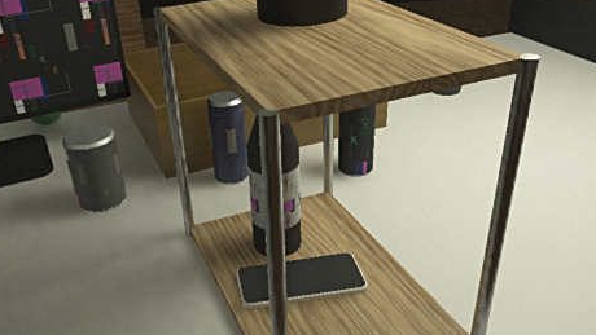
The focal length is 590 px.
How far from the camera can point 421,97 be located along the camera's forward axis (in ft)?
3.841

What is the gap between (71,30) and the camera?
36.75 inches

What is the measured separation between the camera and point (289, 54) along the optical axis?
483mm

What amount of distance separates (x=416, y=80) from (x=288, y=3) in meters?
0.176

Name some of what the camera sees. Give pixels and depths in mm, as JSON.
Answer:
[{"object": "phone", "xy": [303, 280], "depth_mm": 667}, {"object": "can", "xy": [356, 141], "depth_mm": 876}]

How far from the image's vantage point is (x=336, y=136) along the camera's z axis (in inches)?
40.30

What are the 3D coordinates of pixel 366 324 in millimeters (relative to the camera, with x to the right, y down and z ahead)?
(70, 163, 617)

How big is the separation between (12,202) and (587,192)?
832 millimetres

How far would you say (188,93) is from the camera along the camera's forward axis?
46.76 inches

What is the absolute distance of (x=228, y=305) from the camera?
65.3cm

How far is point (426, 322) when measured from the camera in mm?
619

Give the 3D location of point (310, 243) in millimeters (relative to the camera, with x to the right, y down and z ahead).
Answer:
(14, 96, 742)

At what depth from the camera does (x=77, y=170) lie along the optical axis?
79.8 cm
